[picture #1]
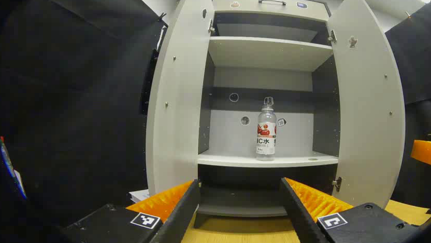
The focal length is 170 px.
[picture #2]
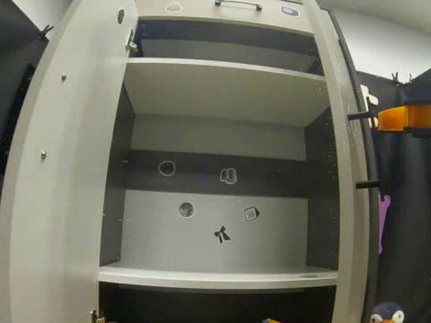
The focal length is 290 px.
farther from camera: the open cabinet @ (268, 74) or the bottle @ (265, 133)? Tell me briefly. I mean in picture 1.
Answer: I think the open cabinet.
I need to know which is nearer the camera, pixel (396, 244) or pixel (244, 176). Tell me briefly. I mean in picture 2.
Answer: Going with pixel (244, 176).
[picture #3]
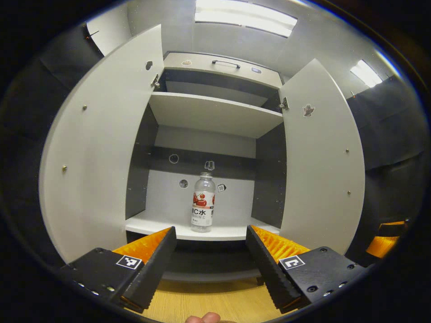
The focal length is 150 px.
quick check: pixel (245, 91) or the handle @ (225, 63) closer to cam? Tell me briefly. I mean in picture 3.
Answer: The handle @ (225, 63), it seems.
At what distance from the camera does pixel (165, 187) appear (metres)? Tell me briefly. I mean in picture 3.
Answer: 0.553 metres from the camera.
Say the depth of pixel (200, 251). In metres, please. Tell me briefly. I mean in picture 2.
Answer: 0.651 metres from the camera.
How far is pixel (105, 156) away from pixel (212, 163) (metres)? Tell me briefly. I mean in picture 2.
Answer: Estimated: 0.344 metres.
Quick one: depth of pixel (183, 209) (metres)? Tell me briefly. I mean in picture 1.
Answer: Maybe 0.108 metres.
